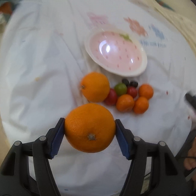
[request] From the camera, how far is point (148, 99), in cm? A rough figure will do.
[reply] I'd estimate 23 cm.
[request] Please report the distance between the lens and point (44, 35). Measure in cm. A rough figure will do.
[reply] Somewhere near 21 cm.
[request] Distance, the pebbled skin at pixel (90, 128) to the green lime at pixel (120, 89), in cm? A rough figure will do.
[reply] Roughly 15 cm.
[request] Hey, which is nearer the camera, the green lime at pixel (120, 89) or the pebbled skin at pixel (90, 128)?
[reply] The nearer one is the pebbled skin.
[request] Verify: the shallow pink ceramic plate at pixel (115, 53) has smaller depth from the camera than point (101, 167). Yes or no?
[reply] no
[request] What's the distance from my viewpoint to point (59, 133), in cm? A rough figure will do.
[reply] It's roughly 8 cm from the lens.
